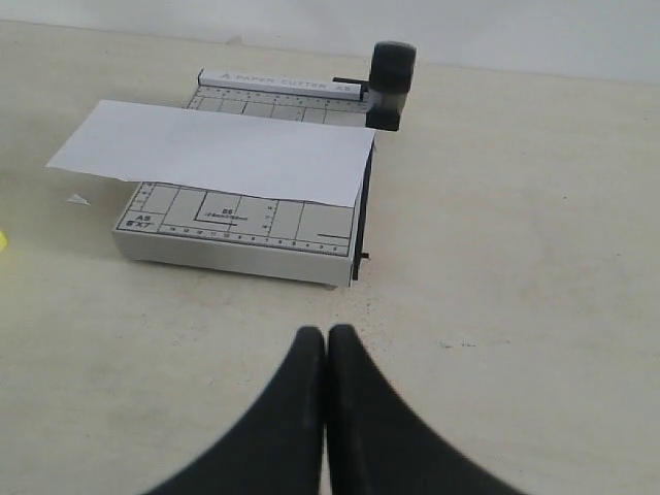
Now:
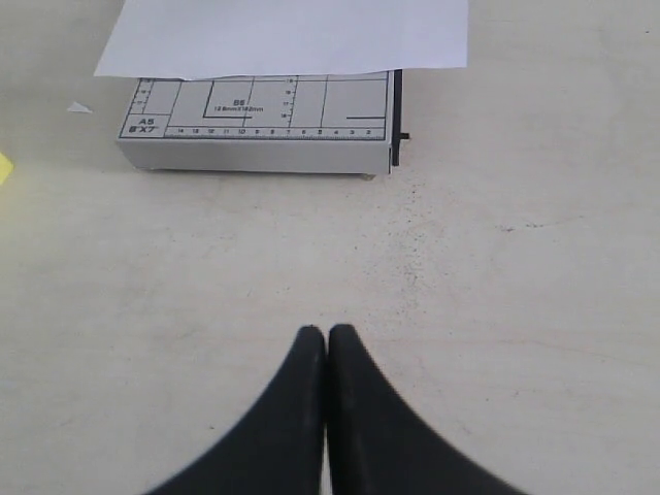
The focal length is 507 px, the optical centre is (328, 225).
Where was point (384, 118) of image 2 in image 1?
[348, 238]
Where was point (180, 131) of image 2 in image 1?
[172, 229]
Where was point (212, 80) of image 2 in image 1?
[206, 191]
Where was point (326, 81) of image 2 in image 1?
[303, 204]
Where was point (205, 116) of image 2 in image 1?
[196, 219]
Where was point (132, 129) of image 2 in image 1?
[129, 223]
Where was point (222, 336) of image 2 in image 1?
[181, 420]
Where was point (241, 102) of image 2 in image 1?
[229, 211]
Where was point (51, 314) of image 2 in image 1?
[18, 384]
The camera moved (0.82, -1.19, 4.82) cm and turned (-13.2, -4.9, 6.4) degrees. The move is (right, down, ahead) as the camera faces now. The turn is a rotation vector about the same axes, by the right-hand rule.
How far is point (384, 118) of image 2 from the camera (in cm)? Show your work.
Match in image 1: (348, 238)
Lens distortion: small
With the camera's turn undone = (348, 238) rotated by (13.2, 4.9, -6.4) degrees = (387, 115)
Disparity in x = 387 − 384 = 3 px, too small to triangulate
Depth ≈ 31.3 cm
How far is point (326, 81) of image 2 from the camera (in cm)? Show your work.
Match in image 1: (303, 204)
Lens distortion: small
With the camera's turn undone = (303, 204) rotated by (13.2, 4.9, -6.4) degrees = (337, 85)
Disparity in x = 337 − 326 = 11 px
Pixels from centre = 337 − 328 = 9 px
Depth = (focal length × move right − pixels from centre × move ahead) ÷ disparity = (507 × 0.82 − 9 × 4.82) ÷ 11 = (415.74 − 43.38) ÷ 11 = 372.36 ÷ 11 = 33.9 cm
